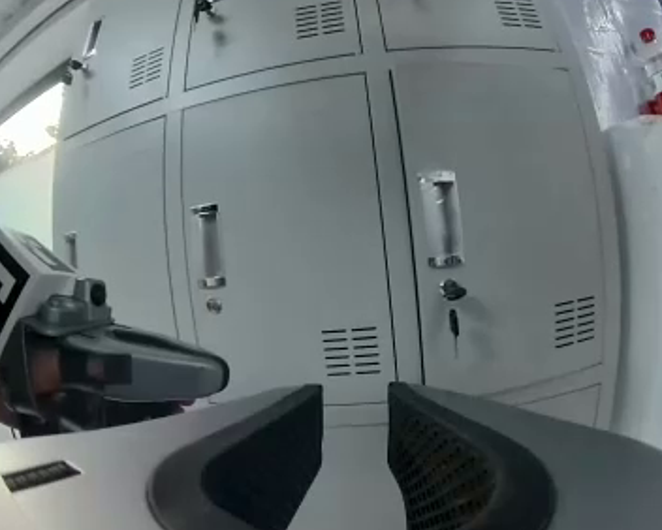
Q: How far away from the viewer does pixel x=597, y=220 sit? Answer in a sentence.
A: Measured from the camera, pixel x=597, y=220 is 27.2 cm away.
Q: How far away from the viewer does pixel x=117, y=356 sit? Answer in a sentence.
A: Measured from the camera, pixel x=117, y=356 is 15.3 cm away.
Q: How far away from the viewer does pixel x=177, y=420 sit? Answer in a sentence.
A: Measured from the camera, pixel x=177, y=420 is 7.4 cm away.
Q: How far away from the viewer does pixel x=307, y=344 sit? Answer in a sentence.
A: Measured from the camera, pixel x=307, y=344 is 34.8 cm away.
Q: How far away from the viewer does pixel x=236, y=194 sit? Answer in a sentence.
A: Measured from the camera, pixel x=236, y=194 is 34.9 cm away.
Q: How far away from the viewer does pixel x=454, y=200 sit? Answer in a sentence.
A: Measured from the camera, pixel x=454, y=200 is 30.4 cm away.
